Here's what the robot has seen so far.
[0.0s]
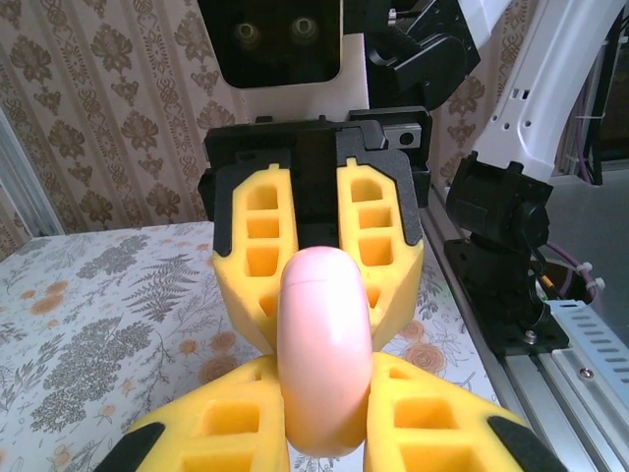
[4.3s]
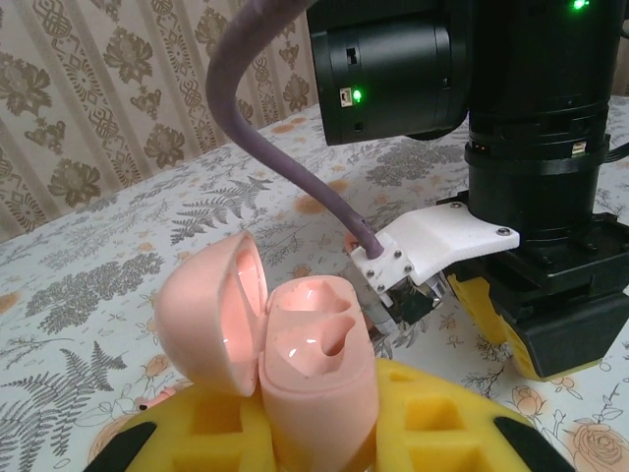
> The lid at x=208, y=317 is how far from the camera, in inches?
2.2
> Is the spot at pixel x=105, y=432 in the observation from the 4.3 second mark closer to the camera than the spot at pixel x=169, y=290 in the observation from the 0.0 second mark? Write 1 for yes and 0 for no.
1
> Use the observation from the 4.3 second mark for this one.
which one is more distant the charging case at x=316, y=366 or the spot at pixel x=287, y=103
spot at pixel x=287, y=103
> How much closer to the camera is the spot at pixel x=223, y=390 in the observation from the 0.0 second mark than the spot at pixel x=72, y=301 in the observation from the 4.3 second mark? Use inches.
11.5
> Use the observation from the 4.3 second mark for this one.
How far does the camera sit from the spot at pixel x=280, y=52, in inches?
27.6
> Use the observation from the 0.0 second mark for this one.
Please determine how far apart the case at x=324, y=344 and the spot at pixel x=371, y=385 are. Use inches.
0.5
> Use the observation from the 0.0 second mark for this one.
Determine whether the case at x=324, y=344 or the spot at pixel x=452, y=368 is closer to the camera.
case at x=324, y=344
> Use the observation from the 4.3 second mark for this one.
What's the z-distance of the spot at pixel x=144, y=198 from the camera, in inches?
20.6
